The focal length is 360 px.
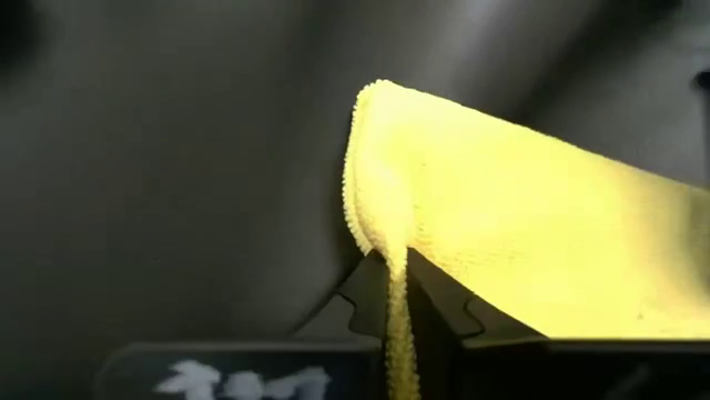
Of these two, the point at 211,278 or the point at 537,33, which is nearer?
the point at 211,278

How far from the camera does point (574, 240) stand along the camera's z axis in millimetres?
125

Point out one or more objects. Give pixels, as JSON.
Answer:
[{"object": "towel", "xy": [391, 291]}]

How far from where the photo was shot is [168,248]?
8.5 centimetres

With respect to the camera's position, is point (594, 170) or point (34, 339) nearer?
point (34, 339)

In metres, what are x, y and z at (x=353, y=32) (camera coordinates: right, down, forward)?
(-0.002, -0.065, 0.139)

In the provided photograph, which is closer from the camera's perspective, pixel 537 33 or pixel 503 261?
pixel 503 261

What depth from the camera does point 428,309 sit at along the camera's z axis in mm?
72

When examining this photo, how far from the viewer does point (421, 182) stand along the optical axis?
0.387 ft

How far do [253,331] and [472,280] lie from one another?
6.5cm

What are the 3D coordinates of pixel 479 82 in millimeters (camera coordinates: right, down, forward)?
(51, -49, 150)

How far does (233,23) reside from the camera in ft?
0.407

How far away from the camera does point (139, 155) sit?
9.7 cm

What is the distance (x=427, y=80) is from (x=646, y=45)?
159mm

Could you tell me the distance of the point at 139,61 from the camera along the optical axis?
0.108m

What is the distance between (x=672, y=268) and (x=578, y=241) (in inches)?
1.62

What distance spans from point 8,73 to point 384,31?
120mm

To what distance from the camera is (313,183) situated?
0.356 ft
